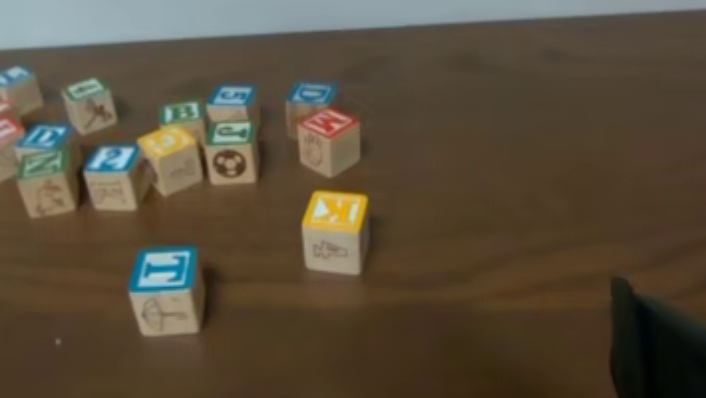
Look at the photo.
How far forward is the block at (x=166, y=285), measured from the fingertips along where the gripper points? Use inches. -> approximately 6.8 in
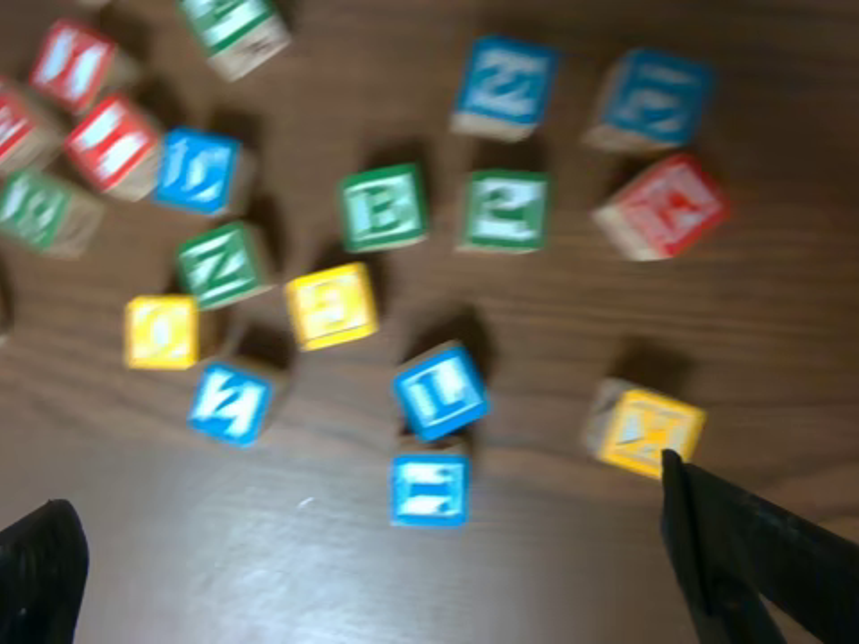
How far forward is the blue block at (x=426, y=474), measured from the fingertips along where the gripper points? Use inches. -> approximately 4.7 in
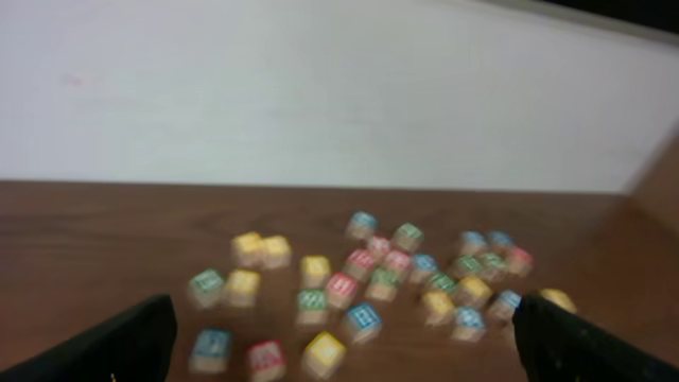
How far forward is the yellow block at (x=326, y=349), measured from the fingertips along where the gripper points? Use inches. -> approximately 7.6 in
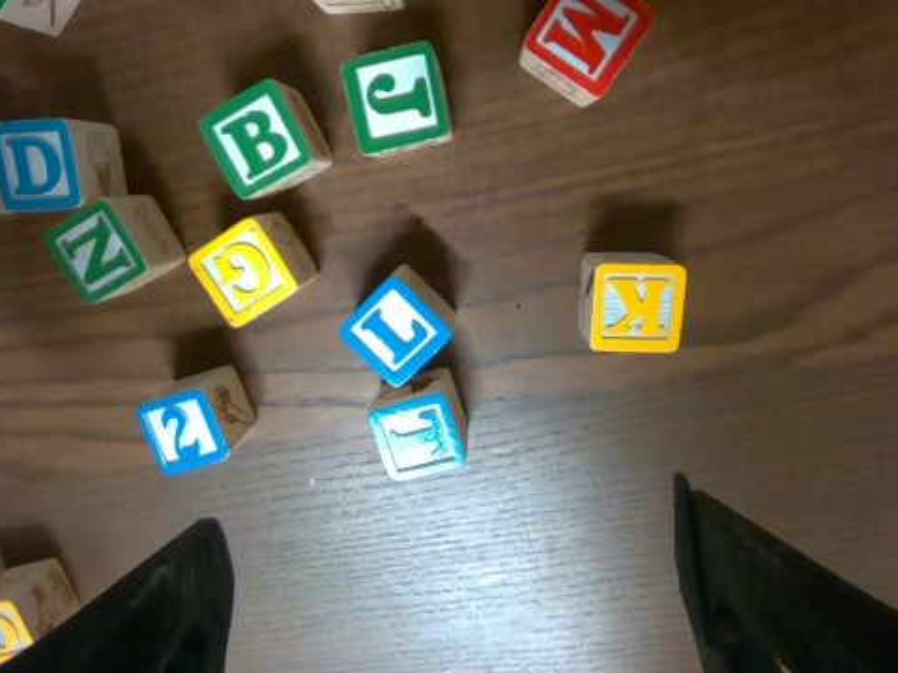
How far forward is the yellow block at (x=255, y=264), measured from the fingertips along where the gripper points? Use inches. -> approximately 5.1 in
